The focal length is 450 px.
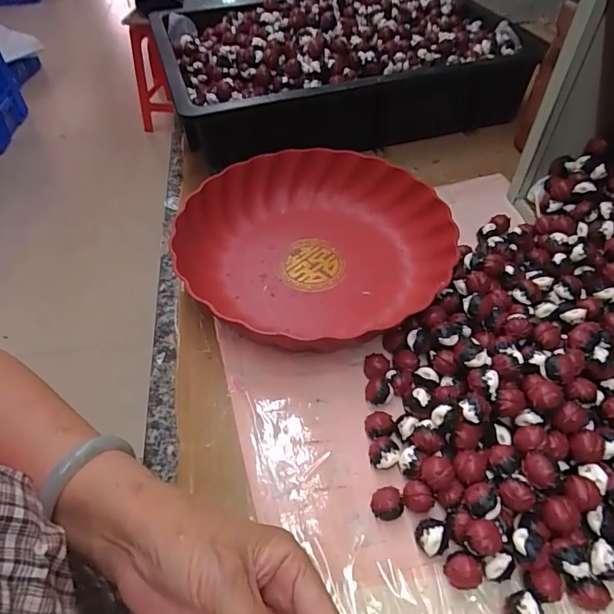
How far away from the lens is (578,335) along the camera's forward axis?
0.323 meters

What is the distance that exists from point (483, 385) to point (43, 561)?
0.263 metres

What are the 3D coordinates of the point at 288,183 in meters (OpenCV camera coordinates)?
(-0.020, -0.133, 0.490)

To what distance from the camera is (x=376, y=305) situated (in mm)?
412

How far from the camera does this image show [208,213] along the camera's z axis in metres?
0.455

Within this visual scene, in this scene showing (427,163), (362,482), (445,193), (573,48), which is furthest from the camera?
(427,163)

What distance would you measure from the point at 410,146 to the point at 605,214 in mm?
261

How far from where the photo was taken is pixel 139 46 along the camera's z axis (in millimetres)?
2212

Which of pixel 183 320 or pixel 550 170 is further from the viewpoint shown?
pixel 550 170

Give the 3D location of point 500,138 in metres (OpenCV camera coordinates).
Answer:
(0.259, -0.226, 0.609)

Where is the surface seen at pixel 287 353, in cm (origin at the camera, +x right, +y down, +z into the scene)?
(-1.6, 3.8, 37.3)

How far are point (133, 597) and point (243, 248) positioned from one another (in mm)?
309

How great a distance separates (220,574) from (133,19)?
249.6 centimetres

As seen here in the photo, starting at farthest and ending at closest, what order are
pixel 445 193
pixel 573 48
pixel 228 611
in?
1. pixel 445 193
2. pixel 573 48
3. pixel 228 611

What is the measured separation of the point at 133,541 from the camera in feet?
0.736

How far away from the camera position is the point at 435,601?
25.8cm

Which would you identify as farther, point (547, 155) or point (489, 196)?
point (489, 196)

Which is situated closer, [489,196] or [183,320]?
[183,320]

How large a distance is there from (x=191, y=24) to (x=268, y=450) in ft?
2.154

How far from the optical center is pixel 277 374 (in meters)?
0.364

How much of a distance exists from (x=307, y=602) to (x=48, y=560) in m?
0.117

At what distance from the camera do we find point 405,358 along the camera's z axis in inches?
13.83

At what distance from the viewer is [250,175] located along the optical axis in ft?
1.548
